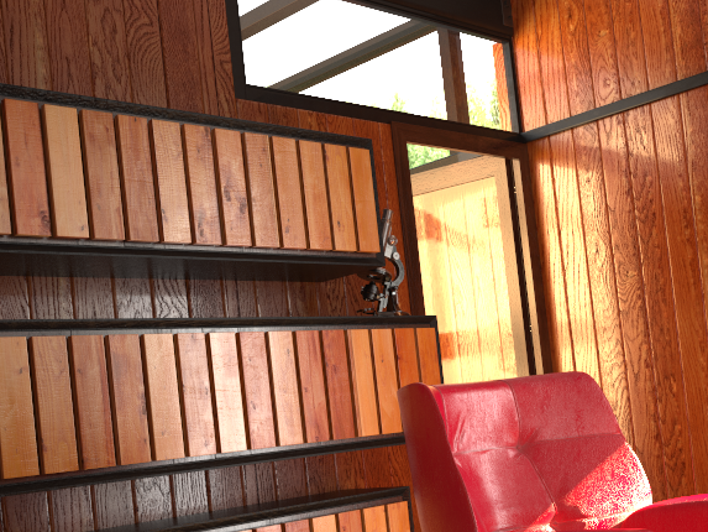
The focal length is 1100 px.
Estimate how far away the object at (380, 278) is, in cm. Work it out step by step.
Endpoints: (384, 209), (383, 312)
Real size: about 32.3 cm
Size in the image = sqrt((384 - 383)^2 + (312 - 209)^2) = 103 px
Depth = focal length * real size / size in the image = 1100 * 32.3 / 103 = 345.0 cm
